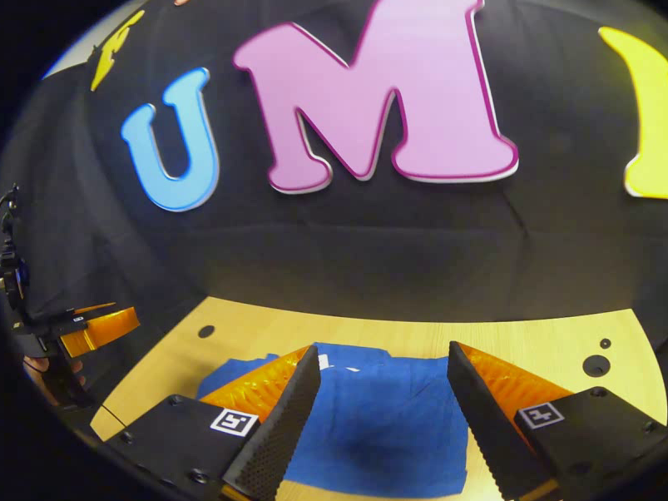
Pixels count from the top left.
camera to the spot at (280,87) distance pls
Give it in m.
Answer: 0.308
Compare the depth of the spot at (580,275) and the spot at (298,314). Which is farther?
Answer: spot at (298,314)
Work out how far the spot at (236,113) is from the camera's viewpoint. Give it in m.
Answer: 0.359
what depth is the spot at (202,354) at
Give it in m.
Answer: 0.558
Which one is less deep in the scene, the spot at (514,359) or the spot at (487,315)?
Answer: spot at (514,359)
How far are the spot at (514,359) and the spot at (580,275) from each other? Give it in m.
Answer: 0.199
I want to know how far the spot at (487,315) is from the spot at (298,314). Give it in m.
Answer: 0.432
